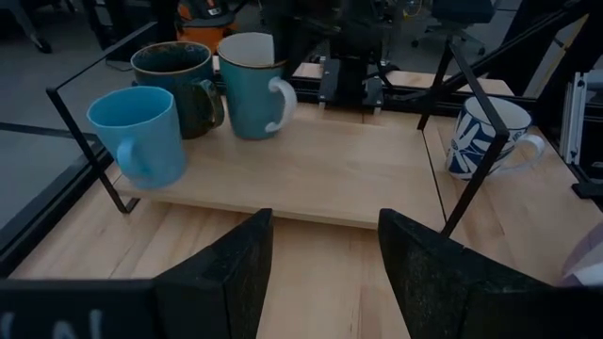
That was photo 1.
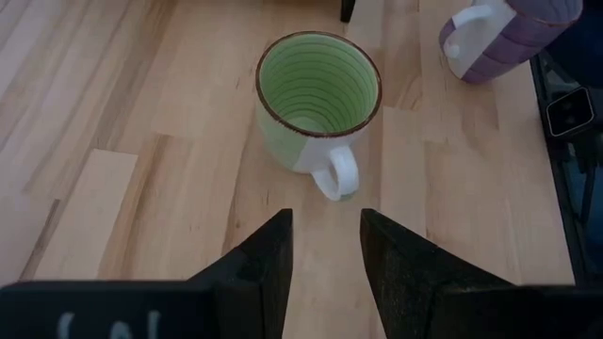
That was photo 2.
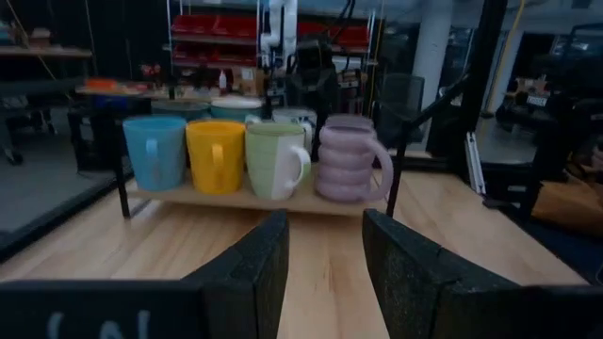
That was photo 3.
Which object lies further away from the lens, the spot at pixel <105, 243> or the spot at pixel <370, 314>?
The spot at pixel <105, 243>, I'd say.

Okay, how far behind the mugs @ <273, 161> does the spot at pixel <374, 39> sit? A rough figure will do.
The gap is 327cm.

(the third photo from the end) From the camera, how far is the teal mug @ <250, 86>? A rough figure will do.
I'd estimate 37cm.

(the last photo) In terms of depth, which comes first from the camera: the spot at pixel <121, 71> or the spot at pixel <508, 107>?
the spot at pixel <508, 107>

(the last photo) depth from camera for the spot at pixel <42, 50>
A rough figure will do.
309cm, roughly.

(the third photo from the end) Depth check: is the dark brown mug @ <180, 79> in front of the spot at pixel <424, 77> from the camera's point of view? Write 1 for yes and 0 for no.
1

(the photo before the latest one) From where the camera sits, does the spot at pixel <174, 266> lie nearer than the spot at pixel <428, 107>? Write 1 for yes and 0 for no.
1

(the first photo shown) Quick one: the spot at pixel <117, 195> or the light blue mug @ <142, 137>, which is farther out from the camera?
My answer is the spot at pixel <117, 195>.

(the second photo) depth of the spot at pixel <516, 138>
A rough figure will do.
Around 35cm.

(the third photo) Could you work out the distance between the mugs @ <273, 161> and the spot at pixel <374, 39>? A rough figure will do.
Around 375cm, point to point.

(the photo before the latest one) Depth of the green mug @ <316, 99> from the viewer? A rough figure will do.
Roughly 27cm.

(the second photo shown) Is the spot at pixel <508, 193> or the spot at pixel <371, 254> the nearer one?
The spot at pixel <371, 254> is nearer the lens.

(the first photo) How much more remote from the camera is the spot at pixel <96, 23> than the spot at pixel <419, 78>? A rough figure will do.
Close to 190cm.

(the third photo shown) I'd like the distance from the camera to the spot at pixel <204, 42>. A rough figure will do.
Depth: 358cm.

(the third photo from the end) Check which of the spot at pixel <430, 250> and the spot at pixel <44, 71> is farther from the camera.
The spot at pixel <44, 71>, it's more distant.

